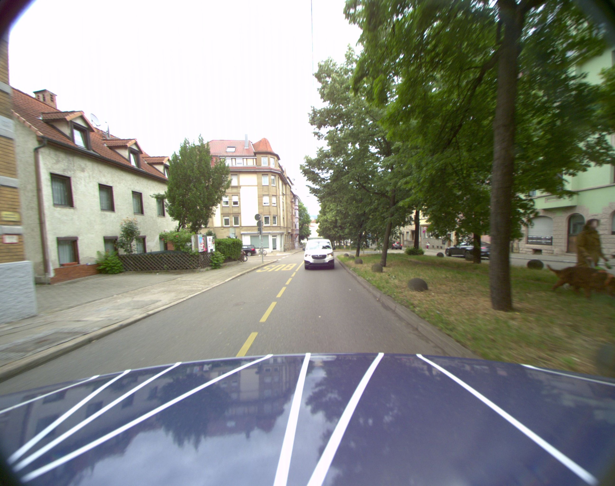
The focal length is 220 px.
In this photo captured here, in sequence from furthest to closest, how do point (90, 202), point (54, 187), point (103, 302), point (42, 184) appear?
point (90, 202)
point (54, 187)
point (42, 184)
point (103, 302)

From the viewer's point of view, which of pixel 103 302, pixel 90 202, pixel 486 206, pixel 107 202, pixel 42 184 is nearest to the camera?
pixel 486 206

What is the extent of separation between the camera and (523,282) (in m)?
6.94

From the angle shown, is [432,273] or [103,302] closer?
[103,302]

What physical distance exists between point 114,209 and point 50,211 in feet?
10.8

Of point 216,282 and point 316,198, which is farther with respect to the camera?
point 316,198

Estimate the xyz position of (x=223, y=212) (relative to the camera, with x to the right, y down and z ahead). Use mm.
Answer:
(-13411, -5113, 34173)

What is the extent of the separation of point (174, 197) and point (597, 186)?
2729 centimetres

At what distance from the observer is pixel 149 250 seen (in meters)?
15.8

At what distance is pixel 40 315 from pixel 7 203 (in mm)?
2977

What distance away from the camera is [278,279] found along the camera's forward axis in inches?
413

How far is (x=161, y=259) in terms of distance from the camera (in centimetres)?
1242

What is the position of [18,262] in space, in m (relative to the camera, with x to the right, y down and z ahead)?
(-6.70, 0.39, 4.99)

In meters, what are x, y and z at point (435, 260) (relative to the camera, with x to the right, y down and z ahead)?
(8.30, 0.97, 14.10)

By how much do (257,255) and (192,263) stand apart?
785 inches

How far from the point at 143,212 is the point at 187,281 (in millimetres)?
8788

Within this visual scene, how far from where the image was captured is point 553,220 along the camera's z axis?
16753 mm

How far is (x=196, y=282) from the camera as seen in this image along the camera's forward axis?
1019 cm

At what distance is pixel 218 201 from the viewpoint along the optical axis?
18.0m

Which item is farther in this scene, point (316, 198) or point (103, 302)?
point (316, 198)

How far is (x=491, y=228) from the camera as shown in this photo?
12.9 ft

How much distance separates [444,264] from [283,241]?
3022cm

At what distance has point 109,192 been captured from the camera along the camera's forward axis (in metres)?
13.0
